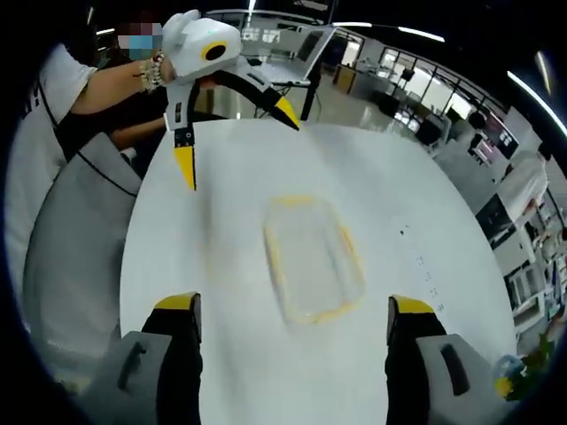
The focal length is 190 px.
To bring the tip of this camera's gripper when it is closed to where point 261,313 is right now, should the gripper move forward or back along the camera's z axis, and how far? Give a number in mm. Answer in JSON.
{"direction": "forward", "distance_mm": 114}

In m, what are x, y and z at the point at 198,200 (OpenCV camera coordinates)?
(-0.183, -0.031, 0.337)

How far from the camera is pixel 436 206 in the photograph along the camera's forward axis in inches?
19.86

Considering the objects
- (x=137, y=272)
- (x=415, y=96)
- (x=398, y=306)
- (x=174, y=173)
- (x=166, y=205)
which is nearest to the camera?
(x=398, y=306)

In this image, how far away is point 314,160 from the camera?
48.2 cm

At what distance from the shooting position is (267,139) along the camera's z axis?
50.8 cm

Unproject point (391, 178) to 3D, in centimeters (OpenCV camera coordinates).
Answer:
(31.4, -11.9, 52.3)

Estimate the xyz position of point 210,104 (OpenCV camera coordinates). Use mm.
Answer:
(-898, -1241, 1686)

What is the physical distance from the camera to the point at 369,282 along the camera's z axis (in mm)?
301

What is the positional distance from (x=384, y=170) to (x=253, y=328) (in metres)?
0.57

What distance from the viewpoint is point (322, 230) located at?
1.152ft

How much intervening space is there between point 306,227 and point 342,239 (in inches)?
2.89

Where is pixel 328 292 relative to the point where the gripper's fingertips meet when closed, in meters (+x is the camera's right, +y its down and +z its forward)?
(0.048, 0.067, 0.152)

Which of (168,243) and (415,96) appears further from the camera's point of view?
(415,96)

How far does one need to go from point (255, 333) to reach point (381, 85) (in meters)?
5.43

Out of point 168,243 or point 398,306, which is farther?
point 168,243

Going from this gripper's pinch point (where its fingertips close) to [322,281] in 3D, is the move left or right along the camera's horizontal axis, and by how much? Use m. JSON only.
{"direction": "right", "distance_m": 0.040}

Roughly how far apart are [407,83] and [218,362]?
5.88 metres

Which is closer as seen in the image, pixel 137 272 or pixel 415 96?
pixel 137 272

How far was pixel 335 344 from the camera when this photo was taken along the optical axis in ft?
0.75

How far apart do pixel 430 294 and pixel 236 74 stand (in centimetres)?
52.4

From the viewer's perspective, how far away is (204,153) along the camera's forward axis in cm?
42.5

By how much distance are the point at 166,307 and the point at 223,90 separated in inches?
91.79

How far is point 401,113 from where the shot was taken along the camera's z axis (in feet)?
12.06

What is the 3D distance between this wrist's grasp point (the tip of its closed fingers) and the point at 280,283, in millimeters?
158

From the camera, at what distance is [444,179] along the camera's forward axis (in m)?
0.67

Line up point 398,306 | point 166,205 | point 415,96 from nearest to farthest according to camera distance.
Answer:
point 398,306 → point 166,205 → point 415,96
